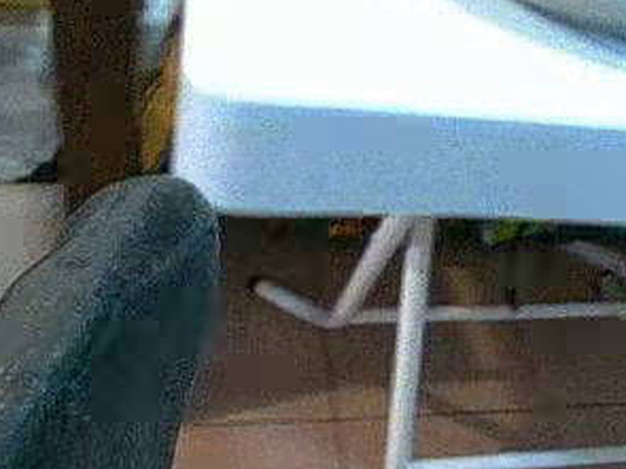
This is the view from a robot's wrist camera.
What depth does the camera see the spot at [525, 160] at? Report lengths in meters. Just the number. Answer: 0.274
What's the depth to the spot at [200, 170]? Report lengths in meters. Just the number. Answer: 0.275
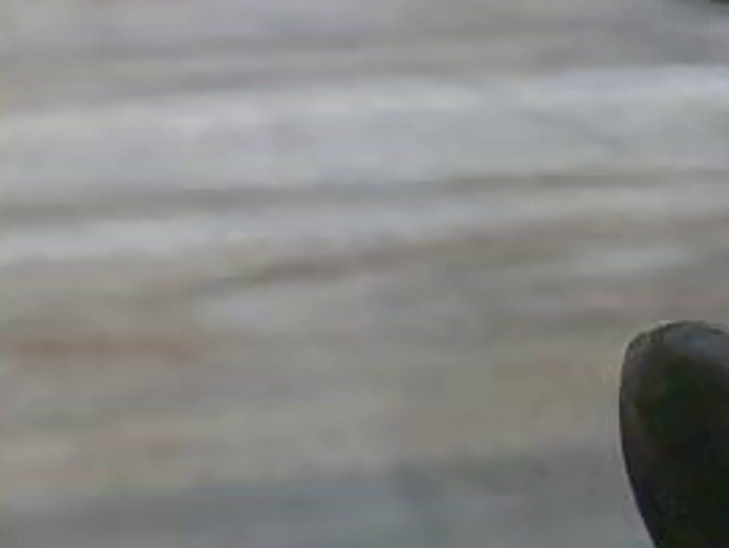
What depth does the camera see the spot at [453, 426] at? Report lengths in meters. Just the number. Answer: 0.244
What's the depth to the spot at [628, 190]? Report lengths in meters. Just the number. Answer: 0.365
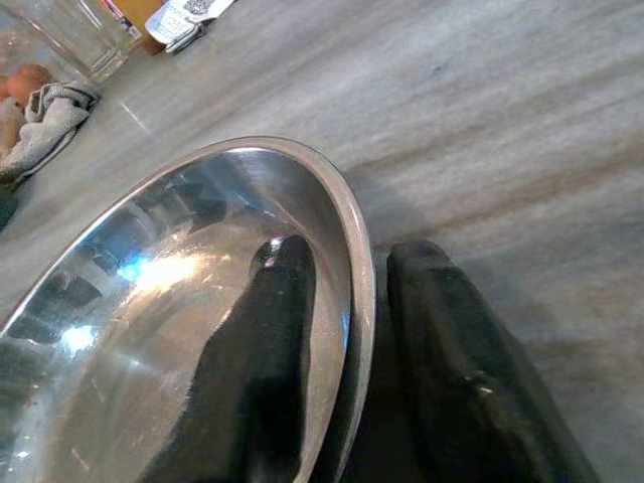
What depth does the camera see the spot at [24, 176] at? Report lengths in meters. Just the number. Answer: 0.398
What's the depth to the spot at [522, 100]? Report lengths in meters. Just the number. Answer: 0.118
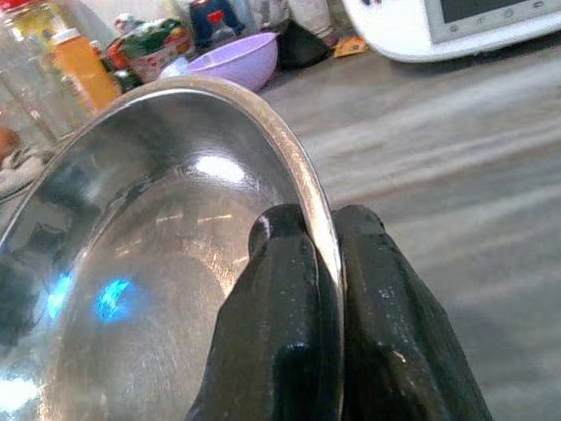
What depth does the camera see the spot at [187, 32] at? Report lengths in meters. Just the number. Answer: 0.627
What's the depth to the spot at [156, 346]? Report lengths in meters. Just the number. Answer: 0.143
